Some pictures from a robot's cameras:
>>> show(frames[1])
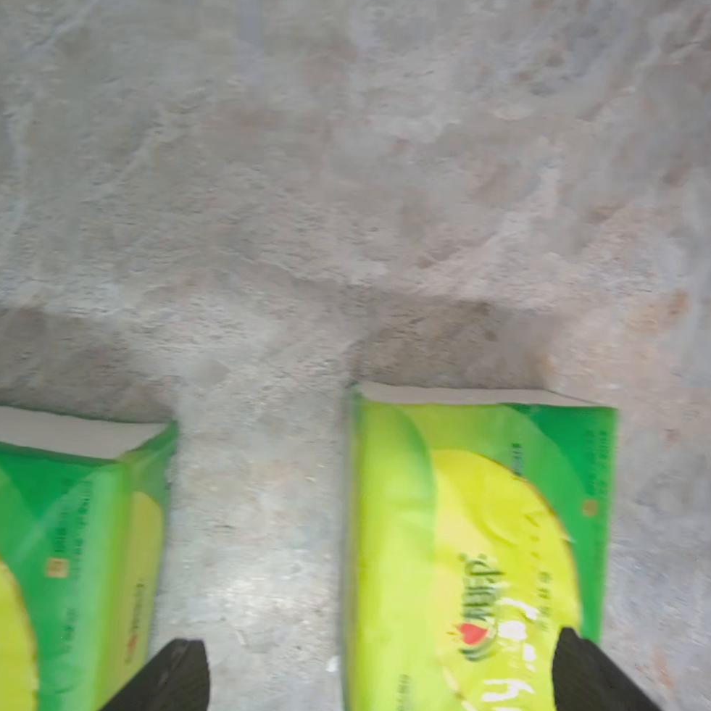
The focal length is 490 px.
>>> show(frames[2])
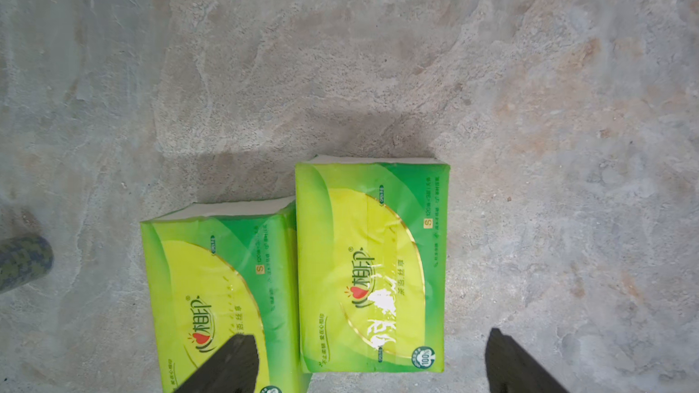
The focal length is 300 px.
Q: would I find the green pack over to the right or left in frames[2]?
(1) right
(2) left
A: (2) left
